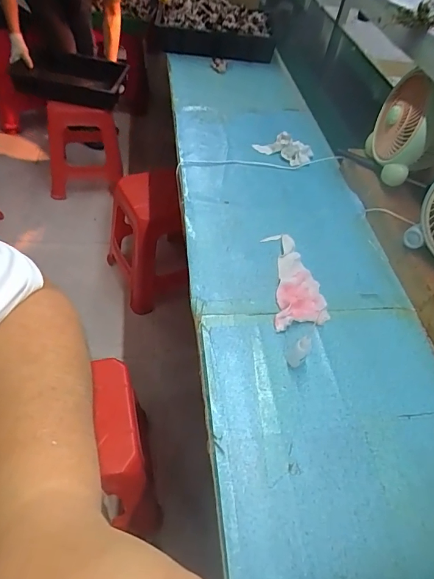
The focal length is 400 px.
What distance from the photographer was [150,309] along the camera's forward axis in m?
1.63

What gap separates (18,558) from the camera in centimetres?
12.4

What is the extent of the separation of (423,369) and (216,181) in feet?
1.97

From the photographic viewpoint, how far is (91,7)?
2.30 meters

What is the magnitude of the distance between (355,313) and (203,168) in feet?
1.72

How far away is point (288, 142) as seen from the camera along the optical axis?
1.03 metres

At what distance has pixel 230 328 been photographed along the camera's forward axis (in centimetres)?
70.0

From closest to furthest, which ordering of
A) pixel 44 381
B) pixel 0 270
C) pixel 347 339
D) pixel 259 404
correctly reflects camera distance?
pixel 44 381, pixel 0 270, pixel 259 404, pixel 347 339

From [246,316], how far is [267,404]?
16.9 cm

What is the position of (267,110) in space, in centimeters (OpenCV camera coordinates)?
(15.2, -54.1, 121.2)

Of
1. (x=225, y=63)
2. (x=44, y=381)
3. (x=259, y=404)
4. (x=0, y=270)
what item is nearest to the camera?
(x=44, y=381)

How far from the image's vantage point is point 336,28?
65.96 inches

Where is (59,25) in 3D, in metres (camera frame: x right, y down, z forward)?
(-0.793, -1.327, 2.024)

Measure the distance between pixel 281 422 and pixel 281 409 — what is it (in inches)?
0.78

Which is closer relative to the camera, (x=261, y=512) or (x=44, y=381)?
(x=44, y=381)

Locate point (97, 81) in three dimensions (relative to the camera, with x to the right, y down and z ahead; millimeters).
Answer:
(-520, -908, 1754)

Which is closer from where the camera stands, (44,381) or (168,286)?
(44,381)

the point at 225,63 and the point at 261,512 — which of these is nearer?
the point at 261,512

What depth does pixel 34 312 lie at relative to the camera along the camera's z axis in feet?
0.85

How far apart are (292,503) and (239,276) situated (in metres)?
0.40

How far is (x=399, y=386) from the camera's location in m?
0.66

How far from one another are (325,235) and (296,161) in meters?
0.25

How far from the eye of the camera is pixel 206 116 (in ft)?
3.93
